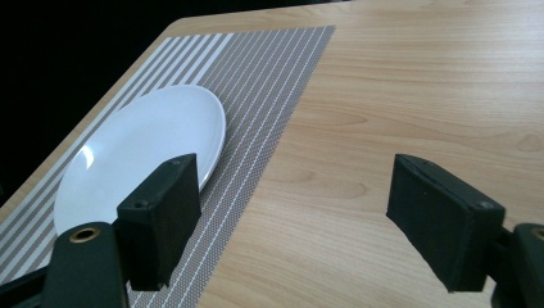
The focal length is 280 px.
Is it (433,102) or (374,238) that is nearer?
(374,238)

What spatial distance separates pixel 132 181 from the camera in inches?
11.47

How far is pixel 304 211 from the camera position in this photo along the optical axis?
207 mm

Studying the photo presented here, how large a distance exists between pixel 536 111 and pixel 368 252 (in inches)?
5.95

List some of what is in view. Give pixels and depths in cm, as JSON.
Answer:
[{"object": "plate", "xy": [141, 148], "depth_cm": 31.9}]

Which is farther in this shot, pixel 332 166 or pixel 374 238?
pixel 332 166

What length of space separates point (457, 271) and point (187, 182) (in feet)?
0.25

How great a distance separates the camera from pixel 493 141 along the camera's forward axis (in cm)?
18.7

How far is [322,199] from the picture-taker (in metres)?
0.21

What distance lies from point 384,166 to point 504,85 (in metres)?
0.11

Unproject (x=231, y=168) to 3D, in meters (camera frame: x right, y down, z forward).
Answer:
(-0.036, 0.014, 0.254)

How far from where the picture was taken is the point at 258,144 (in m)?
0.26

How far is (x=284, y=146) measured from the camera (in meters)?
0.25

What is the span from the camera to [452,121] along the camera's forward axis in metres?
0.21

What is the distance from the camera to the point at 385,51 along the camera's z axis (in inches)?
10.74

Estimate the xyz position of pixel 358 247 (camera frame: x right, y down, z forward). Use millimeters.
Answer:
(56, 60, 179)

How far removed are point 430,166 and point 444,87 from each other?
177 millimetres

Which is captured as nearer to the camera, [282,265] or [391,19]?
[282,265]
